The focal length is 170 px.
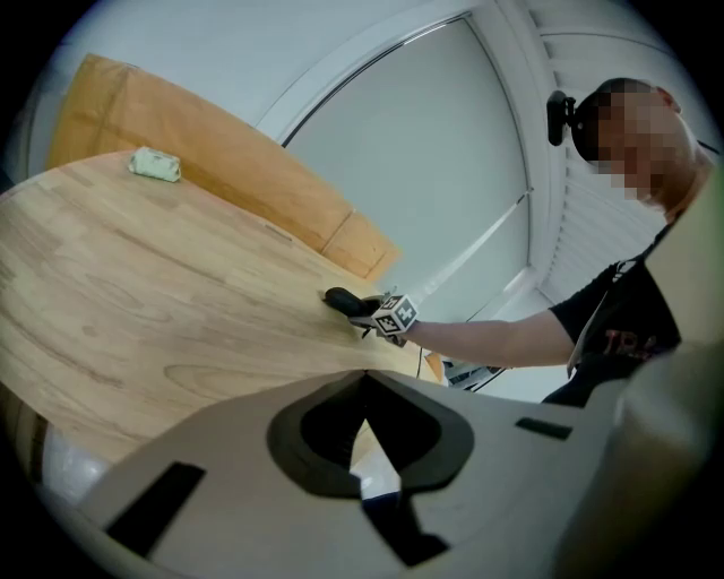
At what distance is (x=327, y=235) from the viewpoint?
2.478 feet

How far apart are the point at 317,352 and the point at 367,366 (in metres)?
0.147

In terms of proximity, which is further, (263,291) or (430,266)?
(430,266)

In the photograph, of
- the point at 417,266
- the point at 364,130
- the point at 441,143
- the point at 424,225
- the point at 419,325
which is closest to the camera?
the point at 419,325

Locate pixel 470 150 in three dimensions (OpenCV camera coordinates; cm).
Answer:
(77.6, -98.9, 91.5)

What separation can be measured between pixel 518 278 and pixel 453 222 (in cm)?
266.9

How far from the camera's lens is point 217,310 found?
9.03 inches

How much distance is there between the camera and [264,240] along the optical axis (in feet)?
1.616

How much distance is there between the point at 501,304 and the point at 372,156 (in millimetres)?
3415

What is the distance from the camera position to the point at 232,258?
0.334m

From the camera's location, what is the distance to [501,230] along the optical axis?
1653 mm

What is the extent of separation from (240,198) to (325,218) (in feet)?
1.149

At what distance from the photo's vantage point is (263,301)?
1.055ft

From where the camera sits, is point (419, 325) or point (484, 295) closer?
point (419, 325)

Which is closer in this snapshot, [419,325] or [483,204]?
[419,325]

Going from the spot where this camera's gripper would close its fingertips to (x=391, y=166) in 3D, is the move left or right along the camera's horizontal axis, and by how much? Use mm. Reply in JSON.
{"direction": "right", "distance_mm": 158}

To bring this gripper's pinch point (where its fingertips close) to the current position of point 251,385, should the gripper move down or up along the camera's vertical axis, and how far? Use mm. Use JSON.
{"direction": "down", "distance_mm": 82}

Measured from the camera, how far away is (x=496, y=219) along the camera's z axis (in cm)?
150.3

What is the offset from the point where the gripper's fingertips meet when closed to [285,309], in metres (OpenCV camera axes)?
(-0.178, -0.005, 0.246)

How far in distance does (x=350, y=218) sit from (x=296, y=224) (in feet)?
0.781

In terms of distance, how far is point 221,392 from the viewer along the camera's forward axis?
6.07 inches

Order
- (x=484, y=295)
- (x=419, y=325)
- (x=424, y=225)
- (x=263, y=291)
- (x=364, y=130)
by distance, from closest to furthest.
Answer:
(x=263, y=291)
(x=419, y=325)
(x=364, y=130)
(x=424, y=225)
(x=484, y=295)

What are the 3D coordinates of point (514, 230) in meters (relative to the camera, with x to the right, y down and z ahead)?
(2.012, -0.762, 1.764)

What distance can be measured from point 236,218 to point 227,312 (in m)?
0.378

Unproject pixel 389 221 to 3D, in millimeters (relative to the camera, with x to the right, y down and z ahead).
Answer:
(181, -443, 1089)

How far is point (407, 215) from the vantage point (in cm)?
111.4

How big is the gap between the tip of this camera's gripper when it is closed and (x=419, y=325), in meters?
0.322
